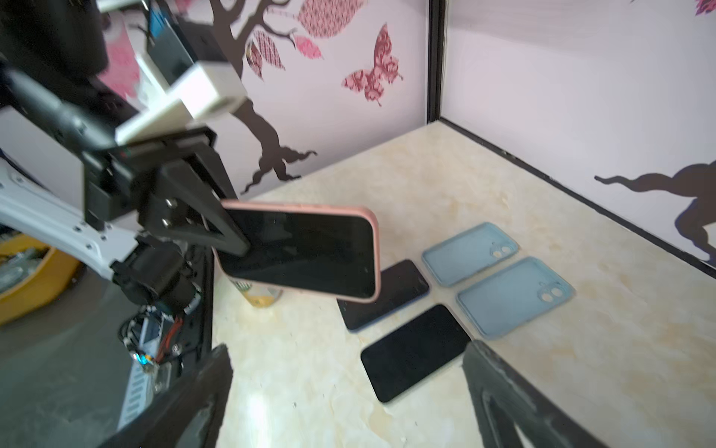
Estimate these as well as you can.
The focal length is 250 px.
The point at column 522, row 132 vs the phone at column 302, row 252, which is nearer the lens? The phone at column 302, row 252.
Need the closer of the point at column 585, row 286 and the point at column 440, row 221 to the camera. The point at column 585, row 286.
Judge whether the point at column 92, row 170 lies more than 2.8 inches away from the camera. Write 1 for yes and 0 for no. 1
Judging from the image, how far is the point at column 378, row 403 from the point at column 92, row 170? Approx. 14.2 inches.
Can you estimate how far the point at column 585, row 286 is from the phone at column 302, row 252? Approx. 16.8 inches.
From the camera, how far is the point at column 248, row 304? Approx. 18.2 inches.
How far is the point at column 199, row 78 from where the picture was taken? Approx. 5.8 inches.
